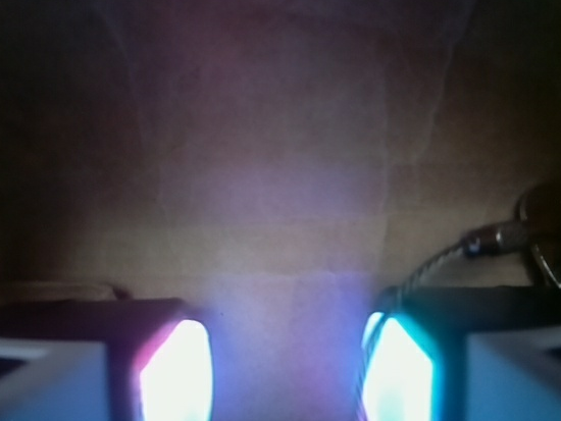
What is the depth value of pixel x=93, y=228?

About 2.7 in.

What's the depth to pixel x=399, y=283?

About 2.7 in.

Depth reading at pixel x=362, y=211?

About 2.7 in.

Estimate the distance between the camera and pixel x=340, y=322.

About 2.6 in.

What's the range from the camera to pixel x=381, y=185?

About 2.7 in.

Tell me the distance from the camera to pixel x=316, y=380.

About 2.6 in.

